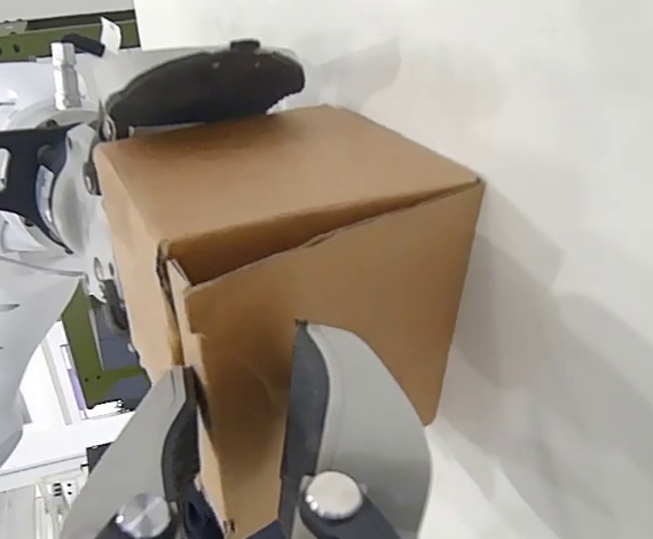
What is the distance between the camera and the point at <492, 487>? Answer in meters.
0.147 m.
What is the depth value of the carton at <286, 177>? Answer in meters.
0.134 m.
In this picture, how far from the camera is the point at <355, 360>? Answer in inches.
4.0 in.
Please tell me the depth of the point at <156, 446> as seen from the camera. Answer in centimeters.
9.4 cm.
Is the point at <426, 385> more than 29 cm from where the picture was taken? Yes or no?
No.
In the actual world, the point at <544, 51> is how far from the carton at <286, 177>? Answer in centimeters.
5.8 cm.
